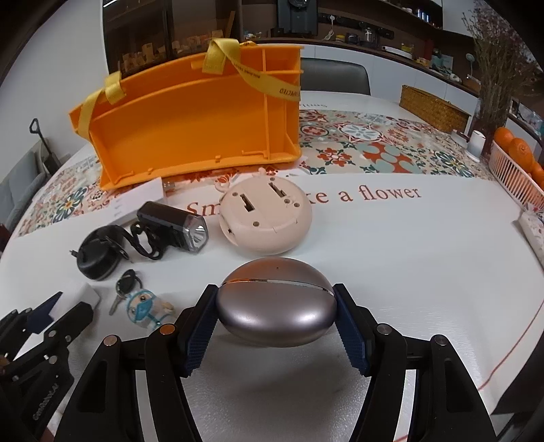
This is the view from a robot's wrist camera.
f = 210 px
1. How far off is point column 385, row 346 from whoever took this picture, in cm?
6.2 centimetres.
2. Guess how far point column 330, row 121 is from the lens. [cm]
Roughly 37.4 centimetres from the viewpoint.
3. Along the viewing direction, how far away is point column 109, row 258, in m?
Roughly 0.144 metres.
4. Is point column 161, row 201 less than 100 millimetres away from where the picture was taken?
No.
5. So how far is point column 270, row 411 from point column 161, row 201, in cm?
21.0 centimetres
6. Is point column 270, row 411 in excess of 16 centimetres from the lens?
No.
